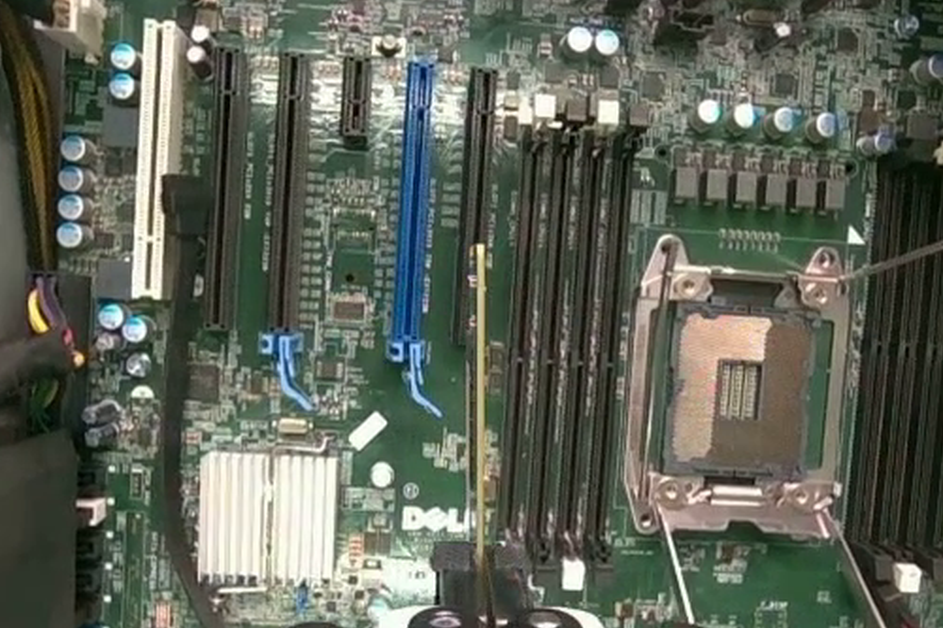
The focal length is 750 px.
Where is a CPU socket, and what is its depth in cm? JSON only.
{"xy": [742, 376], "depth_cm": 25.6}
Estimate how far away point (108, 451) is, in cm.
24.6
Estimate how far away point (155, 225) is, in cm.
22.8
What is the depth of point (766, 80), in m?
0.25
